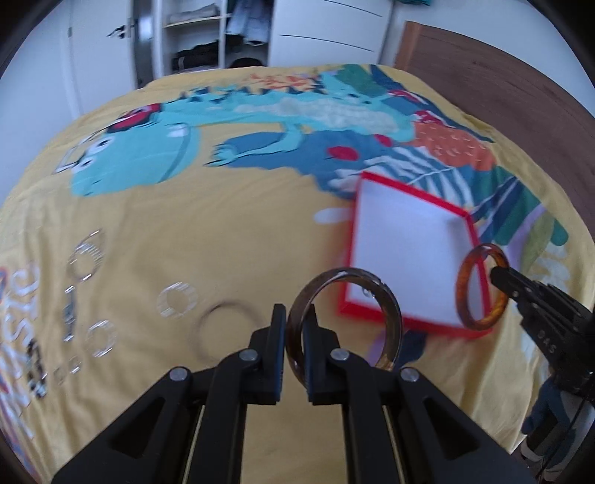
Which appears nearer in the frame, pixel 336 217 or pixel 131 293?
pixel 131 293

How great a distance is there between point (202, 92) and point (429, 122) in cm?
68.7

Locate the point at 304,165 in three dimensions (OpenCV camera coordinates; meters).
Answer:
(0.016, -0.139, 0.353)

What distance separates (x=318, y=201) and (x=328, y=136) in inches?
8.38

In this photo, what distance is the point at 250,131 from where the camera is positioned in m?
0.408

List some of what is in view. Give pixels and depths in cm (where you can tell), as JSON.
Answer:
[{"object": "yellow bedspread", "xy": [242, 209], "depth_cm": 28.8}, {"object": "dark brown bangle", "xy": [389, 317]}, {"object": "thin bangle", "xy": [223, 330]}, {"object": "amber bangle", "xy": [463, 283]}, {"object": "watch", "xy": [69, 317]}]

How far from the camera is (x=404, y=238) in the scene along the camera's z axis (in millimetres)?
291

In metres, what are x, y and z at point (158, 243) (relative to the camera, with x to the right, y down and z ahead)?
(-0.167, -0.010, 0.246)

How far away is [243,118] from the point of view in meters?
0.446

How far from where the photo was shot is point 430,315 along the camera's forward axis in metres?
0.229

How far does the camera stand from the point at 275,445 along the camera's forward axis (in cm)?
14.5

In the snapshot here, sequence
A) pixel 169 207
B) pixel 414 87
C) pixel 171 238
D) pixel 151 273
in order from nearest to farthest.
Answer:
pixel 151 273
pixel 171 238
pixel 169 207
pixel 414 87

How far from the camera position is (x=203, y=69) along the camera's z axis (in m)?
1.006

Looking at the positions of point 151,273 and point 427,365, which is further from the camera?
point 151,273

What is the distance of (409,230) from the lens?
299mm

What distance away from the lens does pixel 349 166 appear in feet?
1.210

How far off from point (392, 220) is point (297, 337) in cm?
26.1

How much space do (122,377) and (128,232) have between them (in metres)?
0.185
